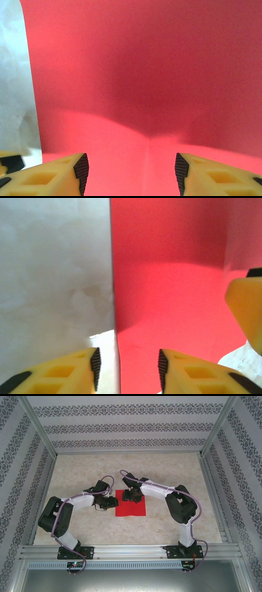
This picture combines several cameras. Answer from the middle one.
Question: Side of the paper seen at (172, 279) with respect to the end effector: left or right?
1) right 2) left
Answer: 1

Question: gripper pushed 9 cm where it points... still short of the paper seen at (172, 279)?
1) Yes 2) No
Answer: 2

